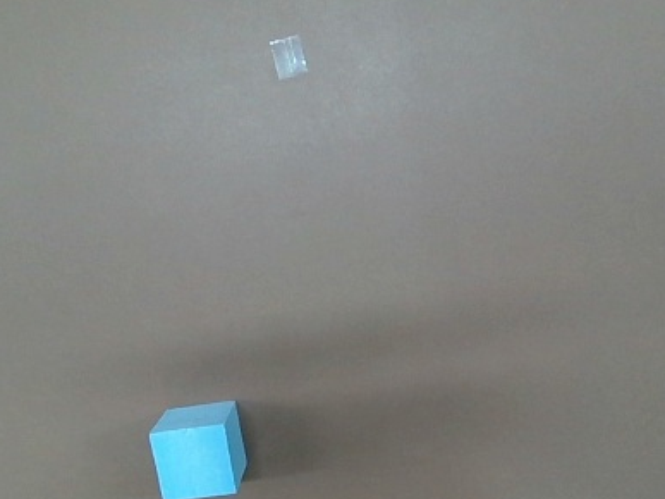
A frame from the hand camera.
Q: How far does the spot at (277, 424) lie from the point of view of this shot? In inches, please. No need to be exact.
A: 23in.
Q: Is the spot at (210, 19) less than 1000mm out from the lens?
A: Yes.
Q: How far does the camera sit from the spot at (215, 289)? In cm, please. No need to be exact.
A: 56cm.
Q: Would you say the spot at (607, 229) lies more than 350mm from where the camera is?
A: Yes.
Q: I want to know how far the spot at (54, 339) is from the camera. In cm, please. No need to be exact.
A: 57cm.
